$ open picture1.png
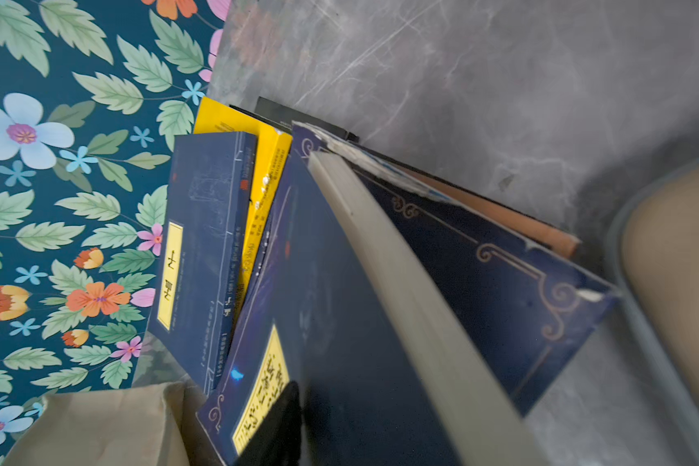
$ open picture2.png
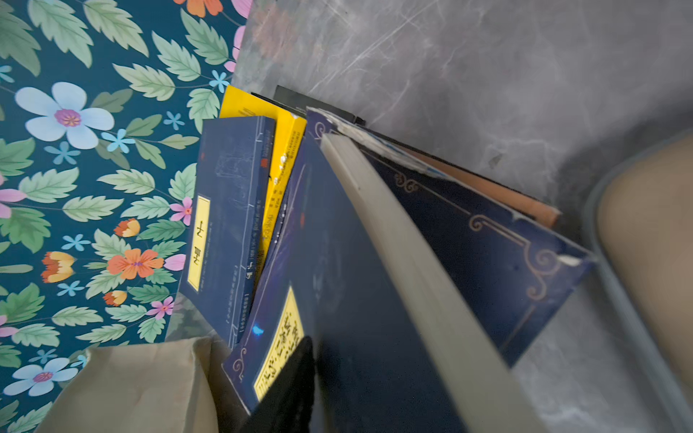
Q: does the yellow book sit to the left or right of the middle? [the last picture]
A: left
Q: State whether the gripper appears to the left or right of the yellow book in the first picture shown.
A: right
